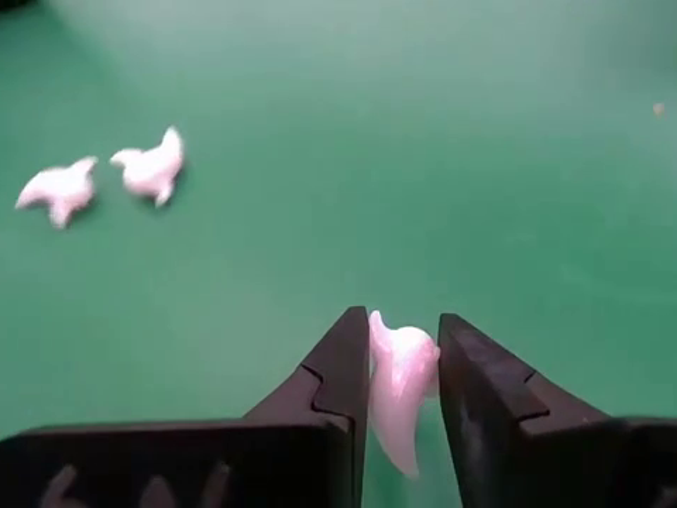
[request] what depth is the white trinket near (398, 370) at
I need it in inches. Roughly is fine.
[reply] 4 inches
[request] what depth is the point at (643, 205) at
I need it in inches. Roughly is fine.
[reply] 7 inches
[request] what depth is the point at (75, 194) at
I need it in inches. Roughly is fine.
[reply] 7 inches
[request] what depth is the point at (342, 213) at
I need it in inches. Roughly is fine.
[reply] 7 inches
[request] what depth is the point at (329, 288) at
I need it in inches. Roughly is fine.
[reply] 6 inches
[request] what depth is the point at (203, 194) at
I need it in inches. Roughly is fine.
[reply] 7 inches
